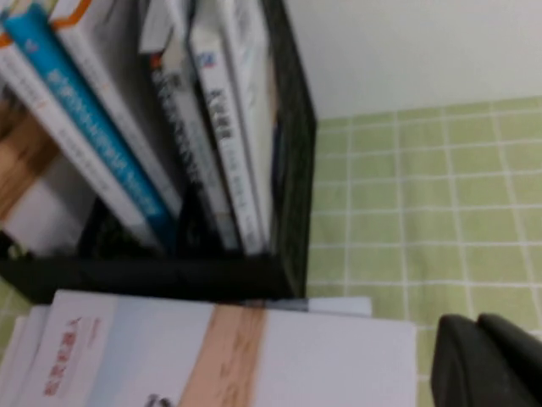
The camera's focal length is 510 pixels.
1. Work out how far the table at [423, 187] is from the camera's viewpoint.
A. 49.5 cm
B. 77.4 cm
A.
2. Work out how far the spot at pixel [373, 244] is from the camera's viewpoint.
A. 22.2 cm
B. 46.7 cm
B.
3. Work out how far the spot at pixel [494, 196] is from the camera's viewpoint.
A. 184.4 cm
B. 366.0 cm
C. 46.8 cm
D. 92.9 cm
C.
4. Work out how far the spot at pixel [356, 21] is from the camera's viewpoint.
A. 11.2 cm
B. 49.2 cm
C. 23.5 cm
B.
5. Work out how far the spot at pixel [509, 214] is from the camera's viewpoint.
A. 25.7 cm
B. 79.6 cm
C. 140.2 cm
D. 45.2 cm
D.
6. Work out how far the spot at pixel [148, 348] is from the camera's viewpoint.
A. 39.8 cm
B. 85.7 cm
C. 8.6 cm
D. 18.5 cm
A.
